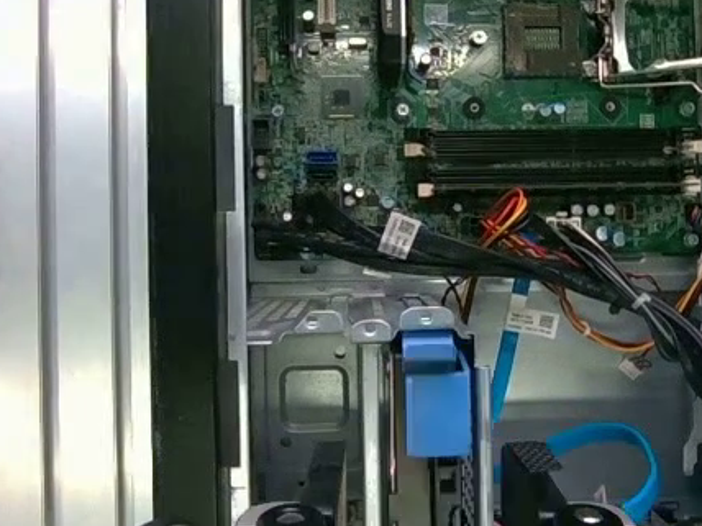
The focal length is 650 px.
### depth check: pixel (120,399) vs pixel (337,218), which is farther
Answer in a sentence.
My answer is pixel (120,399).

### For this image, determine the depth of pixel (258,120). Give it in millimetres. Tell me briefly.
Close to 339 mm.

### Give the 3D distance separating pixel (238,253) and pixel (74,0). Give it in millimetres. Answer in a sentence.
I get 249 mm.

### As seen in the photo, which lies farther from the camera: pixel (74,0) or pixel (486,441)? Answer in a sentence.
Pixel (74,0) is further.

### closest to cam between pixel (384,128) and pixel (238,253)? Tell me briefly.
Pixel (238,253), it seems.

